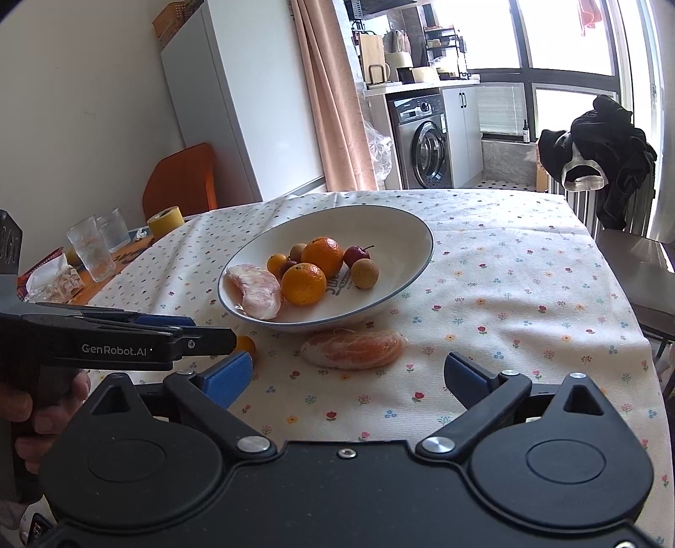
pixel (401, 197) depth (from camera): 476 millimeters
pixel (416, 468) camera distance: 50 millimeters
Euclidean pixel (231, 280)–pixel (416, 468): 268 millimeters
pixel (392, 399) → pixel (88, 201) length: 1460 millimeters
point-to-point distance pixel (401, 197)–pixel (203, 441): 466 millimeters
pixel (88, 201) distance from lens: 991 millimeters
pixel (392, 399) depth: 188 millimeters
